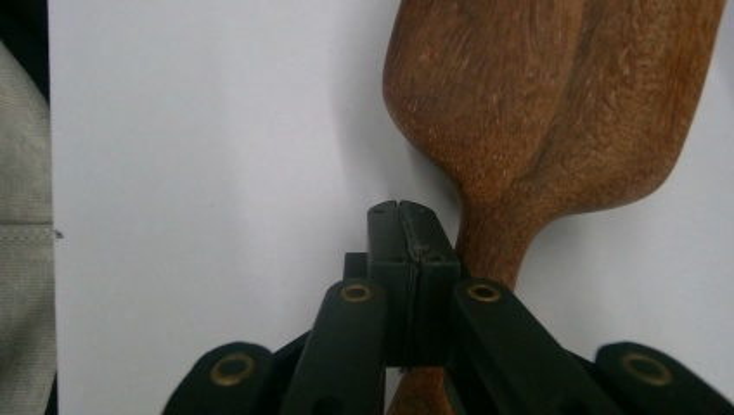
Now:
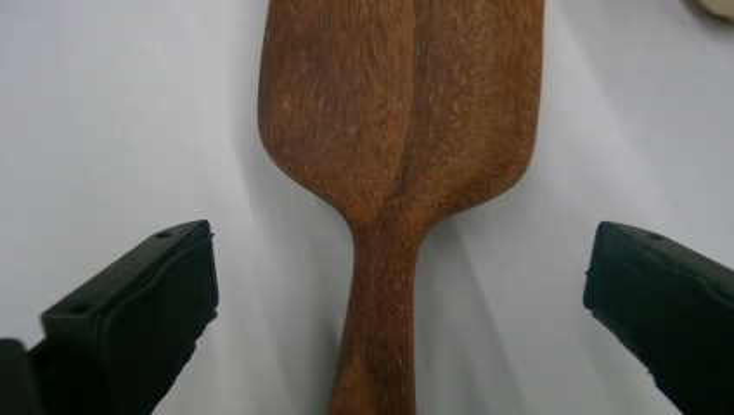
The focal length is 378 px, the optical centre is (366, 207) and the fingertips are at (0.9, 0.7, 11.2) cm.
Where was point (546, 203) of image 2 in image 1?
[657, 226]
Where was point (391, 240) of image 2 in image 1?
[508, 226]
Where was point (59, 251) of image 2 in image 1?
[140, 194]
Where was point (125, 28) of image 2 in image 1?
out of view
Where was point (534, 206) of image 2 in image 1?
[644, 227]
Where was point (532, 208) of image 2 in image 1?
[642, 228]
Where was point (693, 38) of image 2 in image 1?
out of view
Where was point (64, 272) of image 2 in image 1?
[144, 216]
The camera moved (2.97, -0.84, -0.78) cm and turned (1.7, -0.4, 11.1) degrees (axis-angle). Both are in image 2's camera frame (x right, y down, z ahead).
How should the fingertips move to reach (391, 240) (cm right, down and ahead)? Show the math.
Same point in image 1: (508, 226)
Lens distortion: small
Without the rotation = (508, 226) rotated by (-1.7, 0.4, -11.1) degrees = (513, 209)
Disparity in x = 513 - 391 = 122 px
Pixels from centre = 513 - 366 = 147 px
Depth = (focal length * move right - pixels from centre * move ahead) / disparity = (378 * 2.97 - 147 * (-0.78)) / 122 = (1122.66 - (-114.66)) / 122 = 1237.32 / 122 = 10.1 cm
Right of the camera = (x - centre x) * depth / focal length = (391 - 366) * 10.1 / 378 = 0.7 cm
Down from the camera = (y - centre y) * depth / focal length = (240 - 207) * 10.1 / 378 = 0.9 cm
From the fingertips = (right, down, depth) - fingertips = (0.7, 0.9, 10.1) - (0.9, 0.7, 11.2) = (-0.2, 0.2, -1.1) cm
Would closing now pinch that exact spot? yes
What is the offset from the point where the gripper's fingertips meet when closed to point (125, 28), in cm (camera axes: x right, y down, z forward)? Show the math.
Same point in image 1: out of view, so can't triangulate
Depth by eye: about 14.9 cm
Right of the camera = (x - centre x) * depth / focal length = (125 - 366) * 14.9 / 378 = -9.5 cm
Down from the camera = (y - centre y) * depth / focal length = (28 - 207) * 14.9 / 378 = -7.1 cm
From the fingertips = (right, down, depth) - fingertips = (-9.5, -7.1, 14.9) - (0.9, 0.7, 11.2) = (-10.4, -7.8, 3.7) cm
Would closing now pinch that exact spot? no
